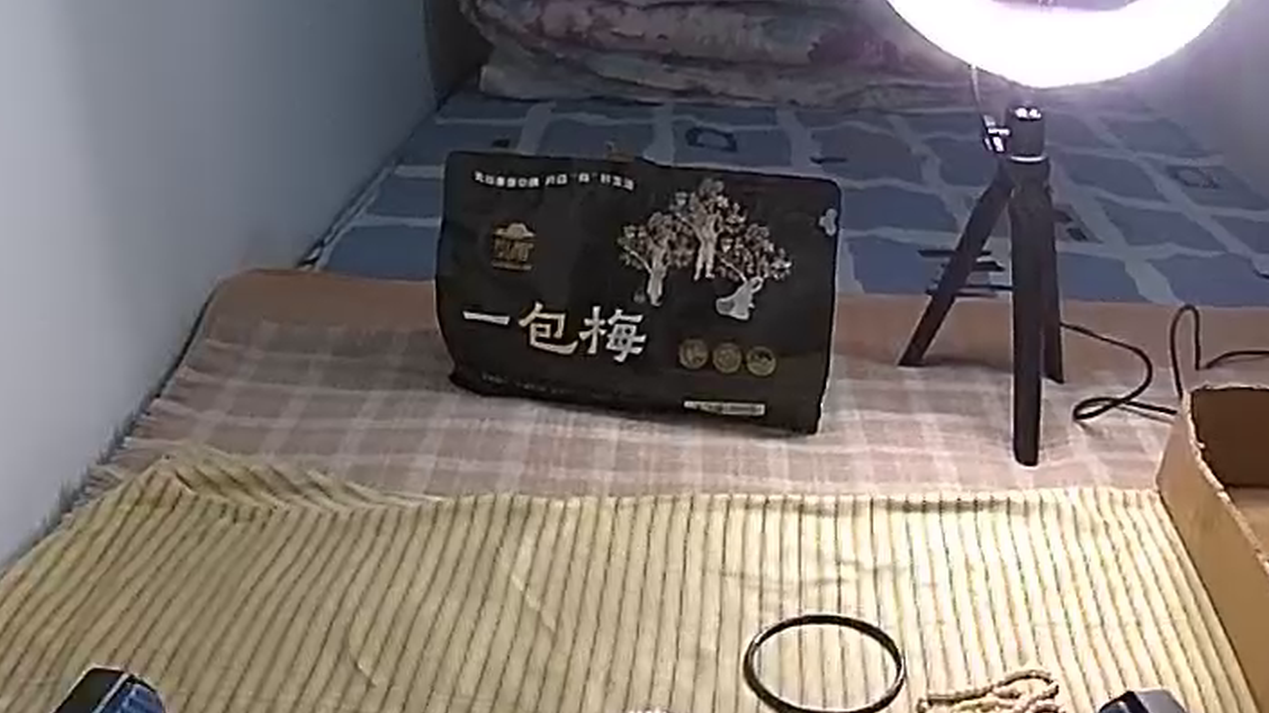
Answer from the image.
Operator: Determine whether the black printed bag is narrower than 0.06 m. Answer in JSON.
Robot: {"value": false}
Operator: What's the end-to-end length of the black printed bag (m)? Round it. Answer in JSON.
Robot: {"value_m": 0.24}
Operator: If I'm looking through this camera, how far away is the tripod (m)? Round it. Answer in JSON.
Robot: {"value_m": 0.62}
Operator: The black printed bag is how far from the camera (m)? Round it. Answer in JSON.
Robot: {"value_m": 0.65}
